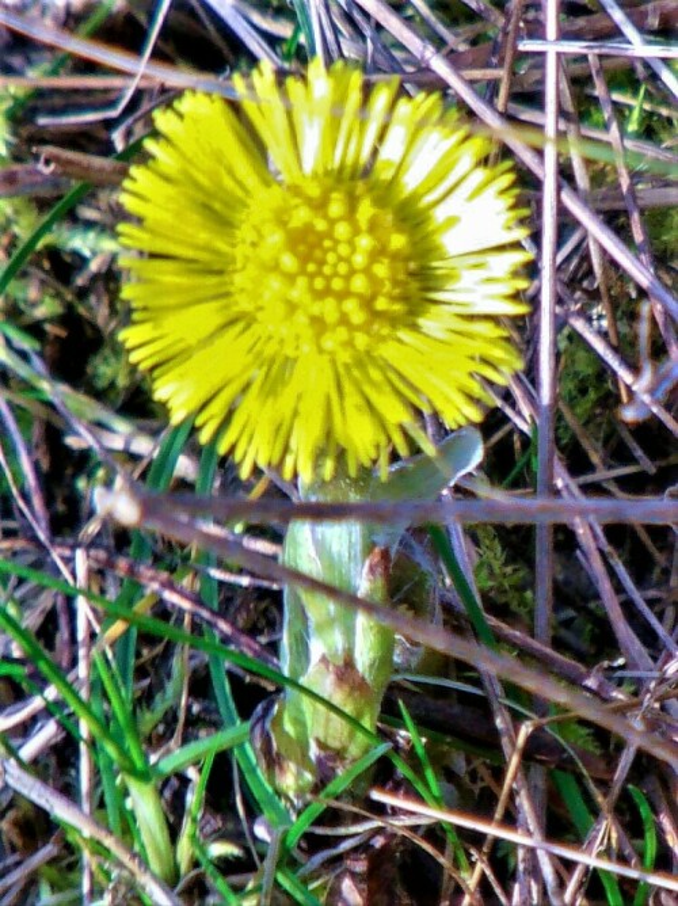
- width of the yellow center of flower at (324, 267): 1 centimeter
- the yellow center of flower at (324, 267) camera distance: 8 centimeters
